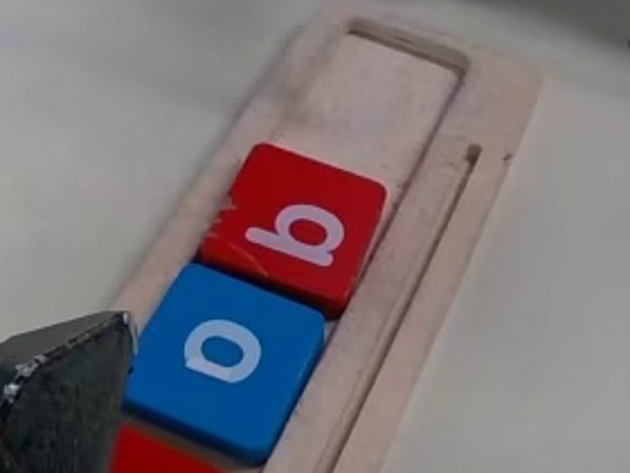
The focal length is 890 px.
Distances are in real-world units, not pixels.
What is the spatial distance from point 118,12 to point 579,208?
122mm

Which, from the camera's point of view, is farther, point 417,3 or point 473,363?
point 417,3

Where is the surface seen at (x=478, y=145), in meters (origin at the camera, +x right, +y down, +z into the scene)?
(0.037, -0.021, 0.203)

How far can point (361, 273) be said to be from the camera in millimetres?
182

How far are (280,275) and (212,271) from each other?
0.043 feet

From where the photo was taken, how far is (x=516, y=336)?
0.18m

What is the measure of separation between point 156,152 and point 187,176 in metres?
0.01

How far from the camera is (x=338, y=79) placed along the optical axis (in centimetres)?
21.5

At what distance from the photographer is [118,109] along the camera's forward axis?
209mm

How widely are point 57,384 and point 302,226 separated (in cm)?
10.3

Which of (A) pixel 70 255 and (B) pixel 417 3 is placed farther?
(B) pixel 417 3

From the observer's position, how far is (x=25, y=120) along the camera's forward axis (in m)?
0.20

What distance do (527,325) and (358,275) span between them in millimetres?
36

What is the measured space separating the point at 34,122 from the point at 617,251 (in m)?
0.13

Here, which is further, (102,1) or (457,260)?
(102,1)

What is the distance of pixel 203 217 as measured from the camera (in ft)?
0.62

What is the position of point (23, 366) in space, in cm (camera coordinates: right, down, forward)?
(-2.5, 1.1, 7.8)

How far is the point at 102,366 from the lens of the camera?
0.313 ft

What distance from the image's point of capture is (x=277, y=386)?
0.532ft

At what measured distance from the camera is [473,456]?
16.3 centimetres

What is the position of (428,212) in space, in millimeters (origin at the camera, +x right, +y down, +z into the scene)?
(25, -5, 192)
